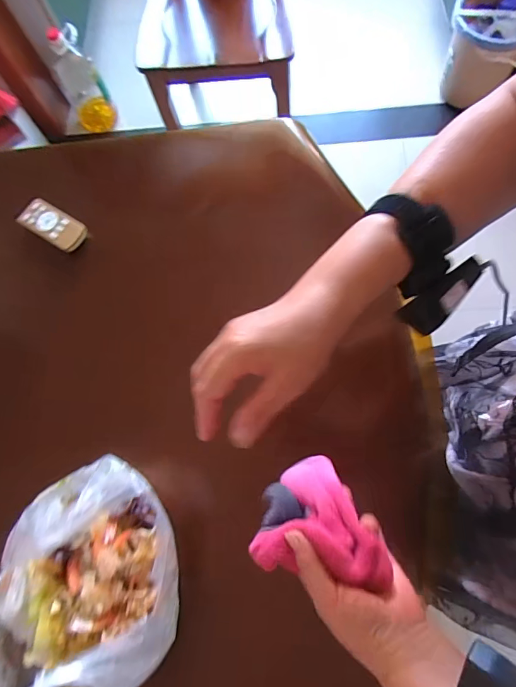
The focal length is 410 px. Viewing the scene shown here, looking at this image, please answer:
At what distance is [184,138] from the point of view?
0.62 metres

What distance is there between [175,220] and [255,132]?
18.9cm

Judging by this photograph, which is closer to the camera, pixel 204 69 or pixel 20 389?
pixel 20 389

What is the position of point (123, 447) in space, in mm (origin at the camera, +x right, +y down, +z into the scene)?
(-196, 151, 592)

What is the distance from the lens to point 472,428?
1.291 feet

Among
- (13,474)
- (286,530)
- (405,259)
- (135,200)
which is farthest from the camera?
(135,200)

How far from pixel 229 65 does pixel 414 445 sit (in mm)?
1096

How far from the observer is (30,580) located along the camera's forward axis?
38.4cm

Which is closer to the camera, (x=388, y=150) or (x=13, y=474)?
(x=13, y=474)

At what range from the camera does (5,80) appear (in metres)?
1.35

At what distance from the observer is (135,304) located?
0.64 meters

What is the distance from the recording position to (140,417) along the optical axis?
608 mm

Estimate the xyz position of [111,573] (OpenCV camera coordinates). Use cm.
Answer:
(-13.7, 21.5, 37.9)

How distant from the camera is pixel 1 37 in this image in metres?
1.24

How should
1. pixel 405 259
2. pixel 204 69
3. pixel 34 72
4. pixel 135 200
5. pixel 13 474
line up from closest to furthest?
pixel 405 259 < pixel 13 474 < pixel 135 200 < pixel 204 69 < pixel 34 72

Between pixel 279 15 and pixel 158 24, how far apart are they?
1.270ft

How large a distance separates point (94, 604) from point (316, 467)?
239 mm

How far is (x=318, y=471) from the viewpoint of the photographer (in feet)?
1.30

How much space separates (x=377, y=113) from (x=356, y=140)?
0.12 meters

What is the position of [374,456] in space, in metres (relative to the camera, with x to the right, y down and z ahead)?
(0.170, 0.165, 0.593)

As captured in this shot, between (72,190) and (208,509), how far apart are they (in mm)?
516

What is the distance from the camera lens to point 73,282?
0.61 meters

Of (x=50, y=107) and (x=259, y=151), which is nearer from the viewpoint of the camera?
(x=259, y=151)
